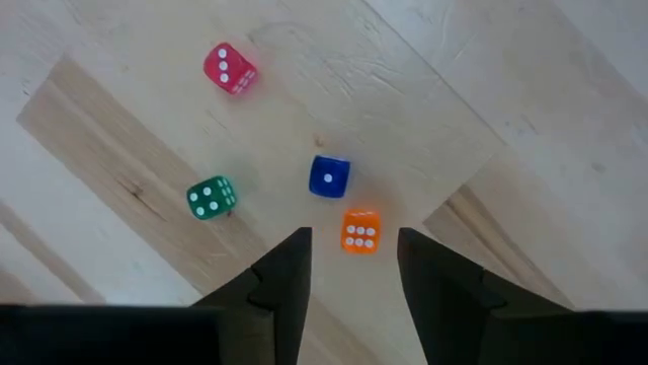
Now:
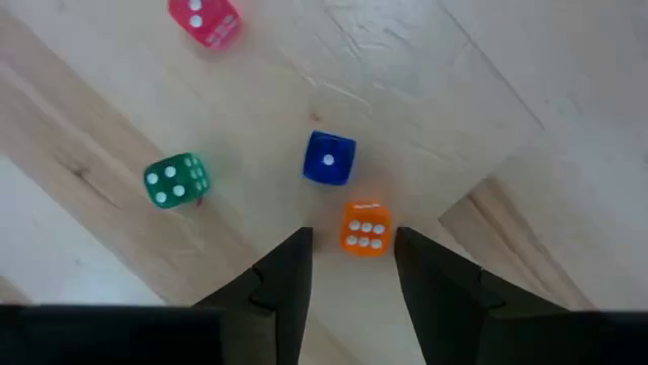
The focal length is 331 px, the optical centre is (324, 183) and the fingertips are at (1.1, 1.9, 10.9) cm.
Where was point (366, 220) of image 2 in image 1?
[360, 225]
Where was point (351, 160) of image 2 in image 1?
[347, 178]
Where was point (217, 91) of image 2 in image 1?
[241, 127]
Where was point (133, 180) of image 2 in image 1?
[178, 199]
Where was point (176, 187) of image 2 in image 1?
[211, 202]
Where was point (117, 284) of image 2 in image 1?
[165, 281]
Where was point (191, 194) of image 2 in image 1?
[223, 207]
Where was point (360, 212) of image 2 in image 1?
[356, 218]
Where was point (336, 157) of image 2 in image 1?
[334, 176]
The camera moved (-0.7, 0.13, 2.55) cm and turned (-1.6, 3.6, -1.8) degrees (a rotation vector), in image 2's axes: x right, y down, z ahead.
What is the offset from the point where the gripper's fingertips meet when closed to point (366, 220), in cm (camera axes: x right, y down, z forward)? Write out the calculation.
Same point in image 1: (360, 225)
Lens distortion: small
With the camera's turn undone = (360, 225) rotated by (1.6, -3.6, 1.8) degrees = (338, 216)
Shift in x = 338 - 366 = -28 px
Pixels from centre = 338 - 324 = 14 px
Depth = (focal length · move right - pixels from centre · move ahead) / shift = (331 · (-0.7) - 14 · 2.55) / (-28) = (-231.7 - 35.7) / (-28) = -267.4 / (-28) = 9.5 cm
Right of the camera = (x - centre x) · depth / focal length = (366 - 324) · 9.5 / 331 = 1.2 cm
Down from the camera = (y - centre y) · depth / focal length = (220 - 183) · 9.5 / 331 = 1.1 cm
Offset = (right, down, depth) - fingertips = (1.2, 1.1, 9.5) - (1.1, 1.9, 10.9) = (0.1, -0.8, -1.4) cm
Is that point where the fingertips would close? maybe
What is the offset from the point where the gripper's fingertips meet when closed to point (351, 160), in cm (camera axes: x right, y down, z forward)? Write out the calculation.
Same point in image 1: (347, 178)
Lens distortion: small
With the camera's turn undone = (347, 178) rotated by (1.6, -3.6, 1.8) degrees = (326, 169)
Shift in x = 326 - 351 = -25 px
Pixels from centre = 326 - 324 = 2 px
Depth = (focal length · move right - pixels from centre · move ahead) / shift = (331 · (-0.7) - 2 · 2.55) / (-25) = (-231.7 - 5.1) / (-25) = -236.8 / (-25) = 9.5 cm
Right of the camera = (x - centre x) · depth / focal length = (351 - 324) · 9.5 / 331 = 0.8 cm
Down from the camera = (y - centre y) · depth / focal length = (160 - 183) · 9.5 / 331 = -0.7 cm
Offset = (right, down, depth) - fingertips = (0.8, -0.7, 9.5) - (1.1, 1.9, 10.9) = (-0.3, -2.6, -1.4) cm
Is that point where the fingertips would close? no
